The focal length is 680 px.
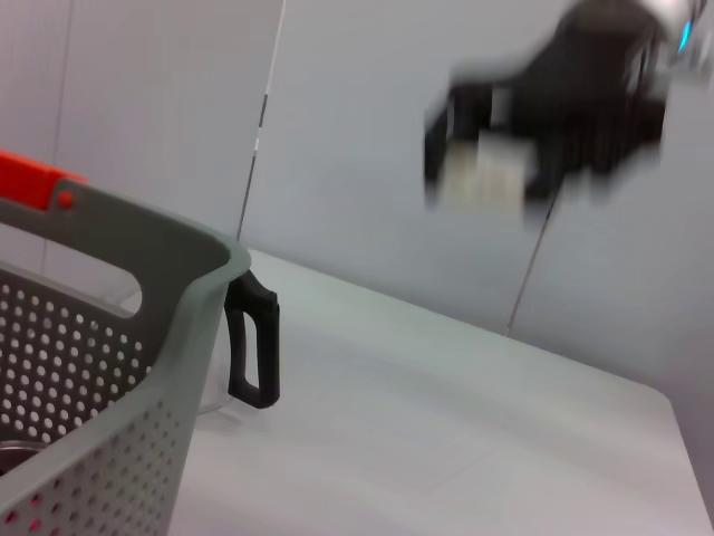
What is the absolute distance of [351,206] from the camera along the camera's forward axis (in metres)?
0.908

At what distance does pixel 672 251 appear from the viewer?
31.94 inches

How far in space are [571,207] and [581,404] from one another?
244 millimetres

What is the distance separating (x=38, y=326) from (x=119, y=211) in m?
0.091

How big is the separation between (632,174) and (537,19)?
21.2 centimetres

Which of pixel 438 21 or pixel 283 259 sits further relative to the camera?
pixel 283 259

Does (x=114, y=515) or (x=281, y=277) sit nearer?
(x=114, y=515)

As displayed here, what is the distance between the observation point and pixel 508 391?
0.718 m

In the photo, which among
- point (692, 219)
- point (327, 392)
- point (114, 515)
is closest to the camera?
point (114, 515)

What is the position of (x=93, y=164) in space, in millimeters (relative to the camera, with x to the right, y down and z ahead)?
(-227, -95, 604)

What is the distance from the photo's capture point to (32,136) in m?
0.524

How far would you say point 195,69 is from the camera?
2.360ft

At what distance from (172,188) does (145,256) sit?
407 millimetres

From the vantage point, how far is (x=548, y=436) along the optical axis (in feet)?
2.130

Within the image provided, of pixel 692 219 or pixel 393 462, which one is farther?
pixel 692 219

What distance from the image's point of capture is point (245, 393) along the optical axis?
0.532 meters

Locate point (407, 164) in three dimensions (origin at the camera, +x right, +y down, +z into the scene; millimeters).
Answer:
(74, -139, 876)

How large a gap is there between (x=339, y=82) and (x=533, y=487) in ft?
1.798

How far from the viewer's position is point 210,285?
27.5cm

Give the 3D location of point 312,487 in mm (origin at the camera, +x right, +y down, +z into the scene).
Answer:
(-27, 154, 489)

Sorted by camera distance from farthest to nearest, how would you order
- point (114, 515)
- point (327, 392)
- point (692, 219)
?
point (692, 219) → point (327, 392) → point (114, 515)

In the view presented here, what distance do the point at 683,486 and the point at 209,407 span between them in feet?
1.424

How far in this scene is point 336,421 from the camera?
0.580 meters
